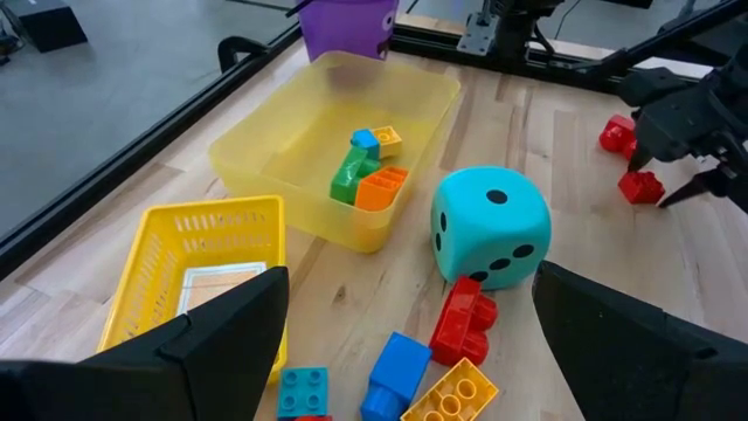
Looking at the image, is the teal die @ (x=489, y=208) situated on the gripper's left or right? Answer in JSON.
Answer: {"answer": "right"}
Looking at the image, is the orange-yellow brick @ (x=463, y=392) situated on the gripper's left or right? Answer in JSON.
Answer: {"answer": "right"}
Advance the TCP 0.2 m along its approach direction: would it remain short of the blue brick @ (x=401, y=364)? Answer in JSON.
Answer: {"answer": false}
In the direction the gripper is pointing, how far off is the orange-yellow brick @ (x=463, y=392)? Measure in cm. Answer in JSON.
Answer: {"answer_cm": 11.0}
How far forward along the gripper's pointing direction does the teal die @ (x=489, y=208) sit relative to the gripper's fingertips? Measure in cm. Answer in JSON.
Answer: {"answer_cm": 18.3}
